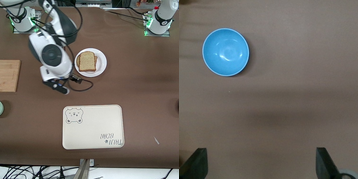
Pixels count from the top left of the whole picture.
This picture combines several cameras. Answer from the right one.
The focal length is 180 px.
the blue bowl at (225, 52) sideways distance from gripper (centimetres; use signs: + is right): -13.8
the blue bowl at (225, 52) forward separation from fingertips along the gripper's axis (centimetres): 40.7
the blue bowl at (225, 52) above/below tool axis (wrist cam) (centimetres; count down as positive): -11.7
